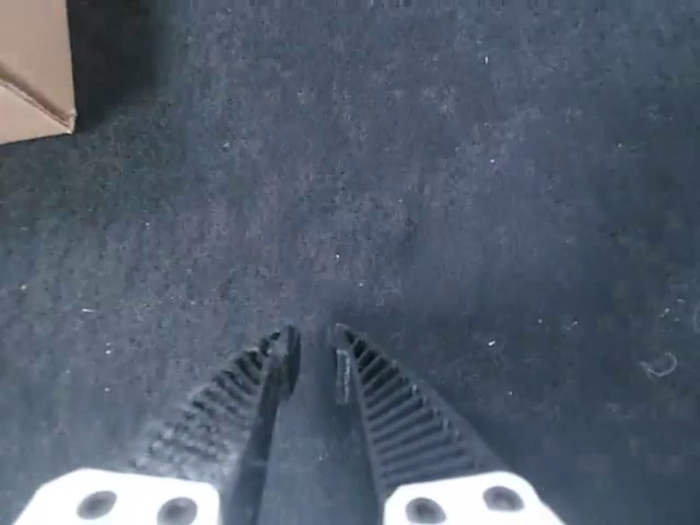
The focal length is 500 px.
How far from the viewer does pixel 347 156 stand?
0.498 feet

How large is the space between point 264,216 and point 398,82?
0.064 metres

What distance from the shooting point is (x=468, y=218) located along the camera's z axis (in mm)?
147

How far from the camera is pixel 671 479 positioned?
0.467 feet

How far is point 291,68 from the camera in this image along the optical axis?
6.67 inches

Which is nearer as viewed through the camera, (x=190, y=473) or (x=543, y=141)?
(x=190, y=473)

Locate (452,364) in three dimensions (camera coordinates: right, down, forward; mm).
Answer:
(31, 31, 141)

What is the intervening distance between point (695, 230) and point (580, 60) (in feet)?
0.210

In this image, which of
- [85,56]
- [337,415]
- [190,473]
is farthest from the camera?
[85,56]

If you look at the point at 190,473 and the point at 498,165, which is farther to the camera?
the point at 498,165

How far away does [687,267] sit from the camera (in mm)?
150

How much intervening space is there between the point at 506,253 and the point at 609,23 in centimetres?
8.6

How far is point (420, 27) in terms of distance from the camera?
168 millimetres

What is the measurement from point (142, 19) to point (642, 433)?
0.206 meters

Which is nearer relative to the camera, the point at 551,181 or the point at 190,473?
the point at 190,473

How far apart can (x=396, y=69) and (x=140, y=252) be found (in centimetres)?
10.1

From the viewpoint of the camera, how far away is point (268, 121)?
15.7cm

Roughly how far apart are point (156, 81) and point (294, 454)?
0.427 feet

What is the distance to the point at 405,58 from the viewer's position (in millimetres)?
167

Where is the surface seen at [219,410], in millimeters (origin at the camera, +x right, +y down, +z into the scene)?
(-24, 30, 96)

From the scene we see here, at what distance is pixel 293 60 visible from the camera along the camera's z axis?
170 millimetres

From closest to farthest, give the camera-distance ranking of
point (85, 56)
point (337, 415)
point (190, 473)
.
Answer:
point (190, 473)
point (337, 415)
point (85, 56)

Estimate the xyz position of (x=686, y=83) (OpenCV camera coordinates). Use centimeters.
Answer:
(10.9, -5.5, 15.7)
